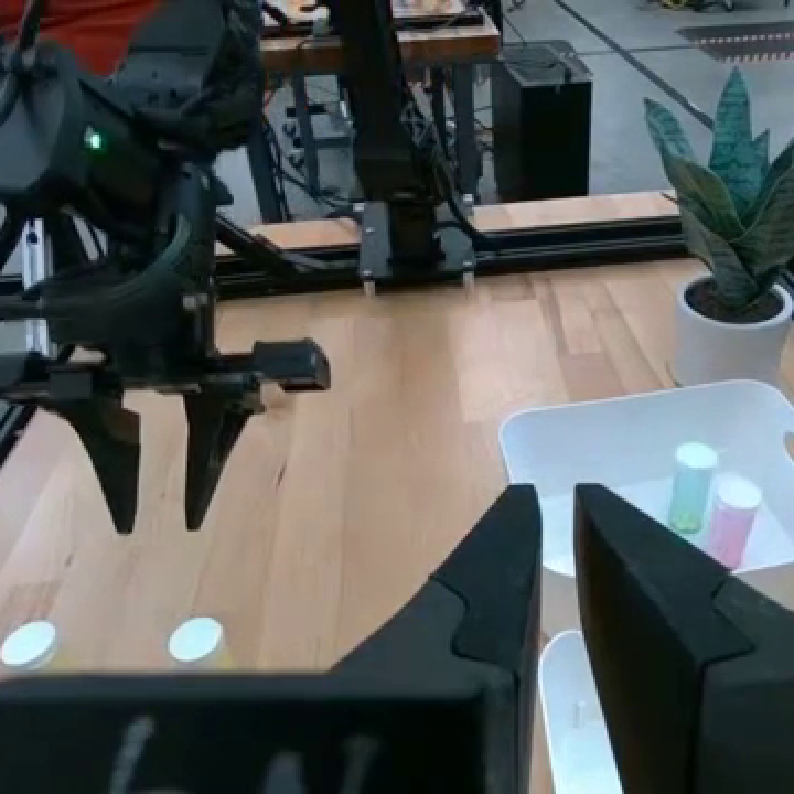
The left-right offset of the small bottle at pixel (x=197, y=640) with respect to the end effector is 16.4 centimetres left.
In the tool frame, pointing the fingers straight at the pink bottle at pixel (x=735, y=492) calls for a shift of 13.5 centimetres right and 15.3 centimetres down.
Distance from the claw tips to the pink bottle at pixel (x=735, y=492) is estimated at 35.3 centimetres.
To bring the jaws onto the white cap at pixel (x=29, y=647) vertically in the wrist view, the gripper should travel 19.6 centimetres down.
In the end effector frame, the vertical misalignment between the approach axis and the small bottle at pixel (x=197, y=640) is 19.2 centimetres down.
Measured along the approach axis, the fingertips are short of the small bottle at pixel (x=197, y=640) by 20.1 centimetres.
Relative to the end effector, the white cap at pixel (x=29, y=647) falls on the left.
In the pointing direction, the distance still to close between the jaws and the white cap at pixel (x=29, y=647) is 20.0 centimetres.
